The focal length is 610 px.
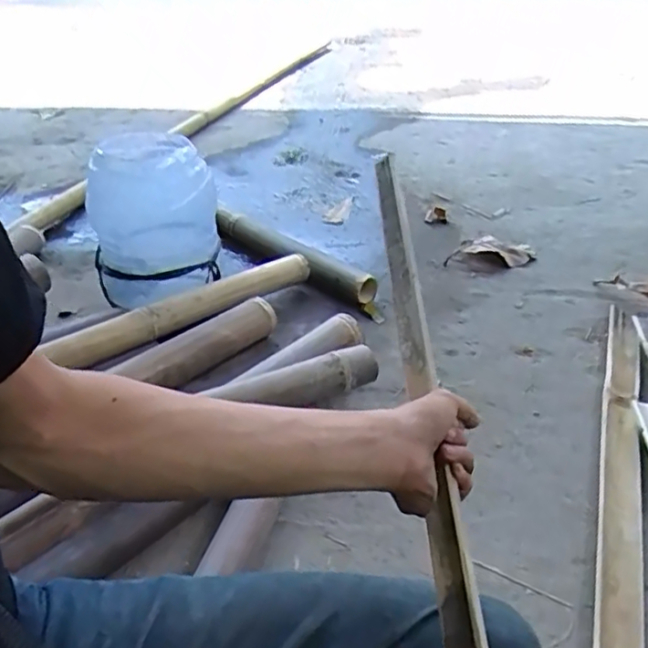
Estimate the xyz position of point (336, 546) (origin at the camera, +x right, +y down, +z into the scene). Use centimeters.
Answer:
(1.6, 29.1, 80.4)

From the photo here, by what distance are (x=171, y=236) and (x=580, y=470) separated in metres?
0.926

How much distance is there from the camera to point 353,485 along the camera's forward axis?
0.436 metres

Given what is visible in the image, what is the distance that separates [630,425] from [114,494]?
0.816m

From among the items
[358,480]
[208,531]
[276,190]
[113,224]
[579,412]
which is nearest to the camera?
[358,480]

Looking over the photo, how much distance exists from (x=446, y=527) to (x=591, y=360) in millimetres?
759

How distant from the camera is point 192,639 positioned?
1.515ft

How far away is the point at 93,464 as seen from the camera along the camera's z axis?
1.373ft

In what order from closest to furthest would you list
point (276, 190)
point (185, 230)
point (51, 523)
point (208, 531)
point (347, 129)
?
point (51, 523), point (208, 531), point (185, 230), point (276, 190), point (347, 129)

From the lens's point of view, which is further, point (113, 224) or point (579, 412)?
point (113, 224)

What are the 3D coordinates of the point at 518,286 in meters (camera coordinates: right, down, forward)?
(0.415, -0.081, 1.309)

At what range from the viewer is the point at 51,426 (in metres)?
0.414

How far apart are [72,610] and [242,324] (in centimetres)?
73.8

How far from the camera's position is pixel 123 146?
1.253 metres

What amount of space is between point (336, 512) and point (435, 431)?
0.432 m

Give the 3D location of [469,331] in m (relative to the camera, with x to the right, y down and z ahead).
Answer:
(0.285, 0.015, 1.202)

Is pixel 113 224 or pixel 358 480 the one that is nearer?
pixel 358 480

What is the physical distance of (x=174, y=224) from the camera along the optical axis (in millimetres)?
1347

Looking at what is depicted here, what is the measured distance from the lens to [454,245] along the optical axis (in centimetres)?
145.2

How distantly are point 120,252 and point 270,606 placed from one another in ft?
2.834

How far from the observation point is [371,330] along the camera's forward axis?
1240 millimetres

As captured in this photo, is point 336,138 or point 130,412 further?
point 336,138

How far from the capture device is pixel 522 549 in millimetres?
781
